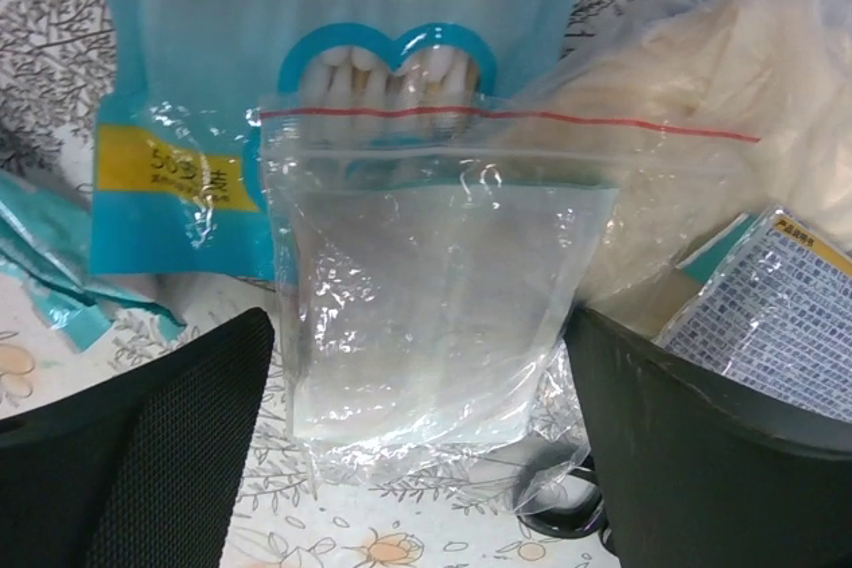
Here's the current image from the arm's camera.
Q: how far ahead along the gripper direction is the light blue packet at [339, 12]
Answer in a sentence.
A: The light blue packet at [339, 12] lies ahead of the gripper tips, along the gripper axis, by 2.9 cm.
Q: Estimate the straight-line distance from the gripper tips to the black scissors. Answer in a sentence.
A: The Euclidean distance from the gripper fingertips to the black scissors is 9.1 cm.
Q: Where does the light blue packet at [339, 12] sit, left or right, with respect to the gripper? Answer in a sentence.
A: To reach the light blue packet at [339, 12], the hand has to go left.
